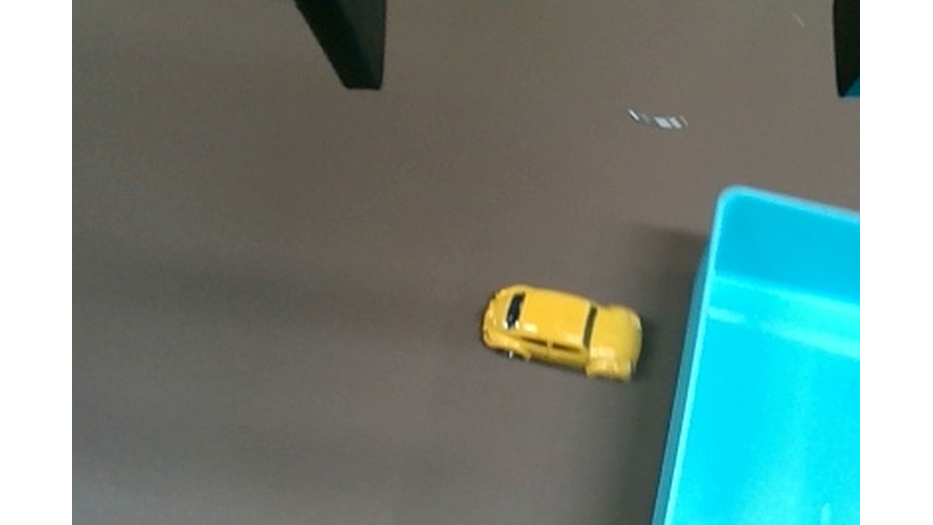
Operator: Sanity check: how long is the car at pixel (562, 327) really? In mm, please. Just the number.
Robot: 106
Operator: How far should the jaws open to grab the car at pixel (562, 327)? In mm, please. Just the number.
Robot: 48
